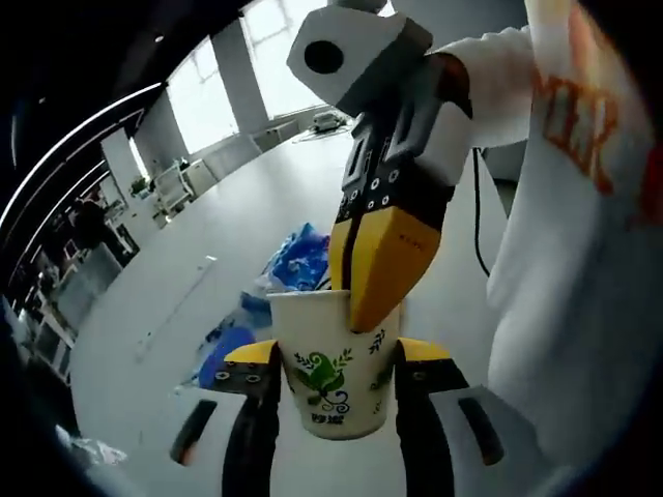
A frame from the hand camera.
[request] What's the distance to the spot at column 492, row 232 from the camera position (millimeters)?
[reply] 308
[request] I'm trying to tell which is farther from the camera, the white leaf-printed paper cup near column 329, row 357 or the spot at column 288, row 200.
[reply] spot at column 288, row 200
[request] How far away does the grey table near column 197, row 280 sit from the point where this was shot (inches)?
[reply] 15.5
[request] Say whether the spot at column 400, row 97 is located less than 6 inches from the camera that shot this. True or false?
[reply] True
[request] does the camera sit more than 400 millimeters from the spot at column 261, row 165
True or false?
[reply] True
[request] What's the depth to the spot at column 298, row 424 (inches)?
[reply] 6.7
